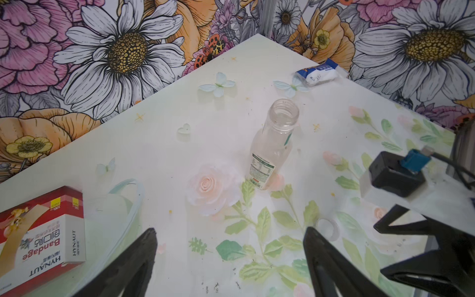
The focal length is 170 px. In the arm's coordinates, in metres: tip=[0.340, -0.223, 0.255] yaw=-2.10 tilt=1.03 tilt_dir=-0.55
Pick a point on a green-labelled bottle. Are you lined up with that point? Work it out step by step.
Green-labelled bottle: at (272, 144)
Where the gripper would land if lowered straight down: (226, 250)
Error right in the image ≈ 0.064 m
Error up in the image ≈ 0.123 m
Image right, in the arm's axes = (cos(yaw), sin(yaw)) = (cos(-2.10), sin(-2.10)) = (-0.505, -0.863)
Image up, in the arm's axes = (-sin(yaw), cos(yaw)) = (0.863, -0.505)
Move = error right · image right + error up · image up = 0.064 · (-0.505, -0.863) + 0.123 · (0.863, -0.505) = (0.074, -0.117) m
Target = tip + move = (0.340, -0.223) + (0.074, -0.117) = (0.414, -0.340) m
Length of the move = √(0.074² + (-0.117)²) = 0.138 m
Lined up (within 0.02 m)? 0.138 ≥ 0.02, so no
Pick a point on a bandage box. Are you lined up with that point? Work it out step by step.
Bandage box: at (43, 239)
Where the gripper would land if lowered straight down: (226, 250)
Error right in the image ≈ -0.300 m
Error up in the image ≈ 0.012 m
Image right, in the arm's axes = (cos(yaw), sin(yaw)) = (cos(-2.10), sin(-2.10)) = (-0.505, -0.863)
Image up, in the arm's axes = (-sin(yaw), cos(yaw)) = (0.863, -0.505)
Move = error right · image right + error up · image up = -0.300 · (-0.505, -0.863) + 0.012 · (0.863, -0.505) = (0.162, 0.253) m
Target = tip + move = (0.340, -0.223) + (0.162, 0.253) = (0.502, 0.030) m
Length of the move = √(0.162² + 0.253²) = 0.300 m
Lined up (within 0.02 m)? 0.300 ≥ 0.02, so no
